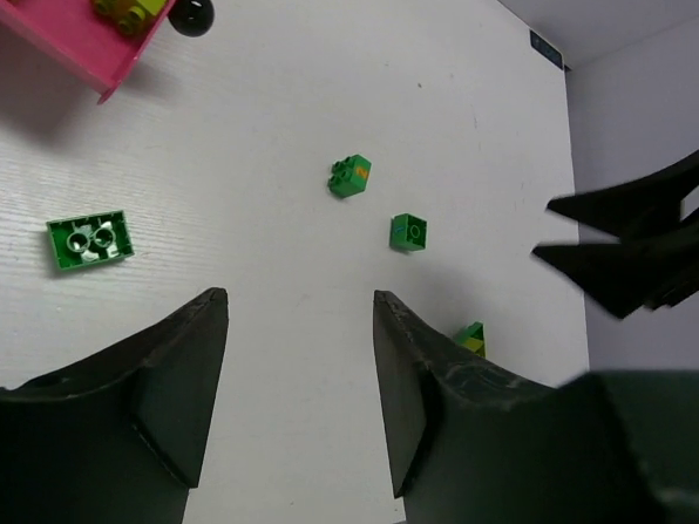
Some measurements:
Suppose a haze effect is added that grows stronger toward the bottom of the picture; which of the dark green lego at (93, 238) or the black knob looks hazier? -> the dark green lego
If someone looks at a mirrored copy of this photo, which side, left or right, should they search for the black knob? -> right
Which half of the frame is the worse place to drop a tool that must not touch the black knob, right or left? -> left
